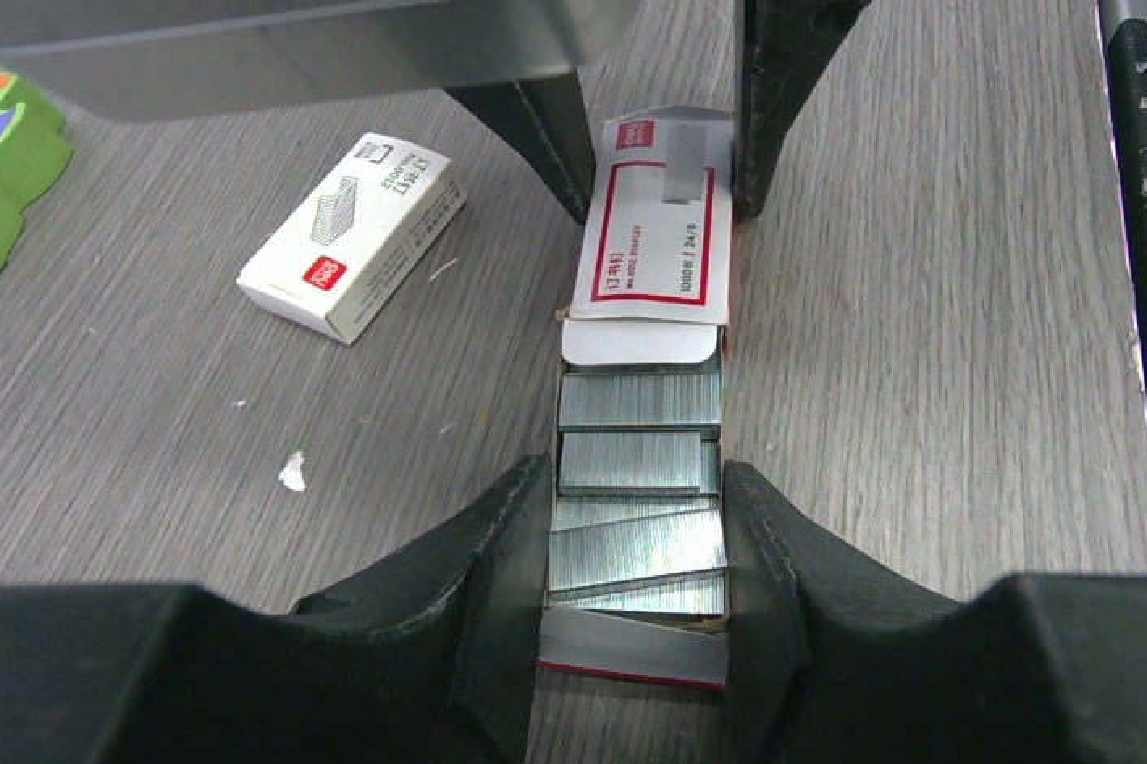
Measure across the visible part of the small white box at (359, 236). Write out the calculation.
True size ≈ 3.2 cm
Edge pixels: (310, 197), (406, 274)
Apparent size = √((406 − 310)² + (274 − 197)²) = 123 px
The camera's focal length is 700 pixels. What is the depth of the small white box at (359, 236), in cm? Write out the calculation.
Distance = focal length × true size ÷ apparent size = 700 × 3.2 ÷ 123 = 18.2 cm
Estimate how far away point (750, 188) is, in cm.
17.1
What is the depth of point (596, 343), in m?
0.155
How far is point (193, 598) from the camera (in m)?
0.034
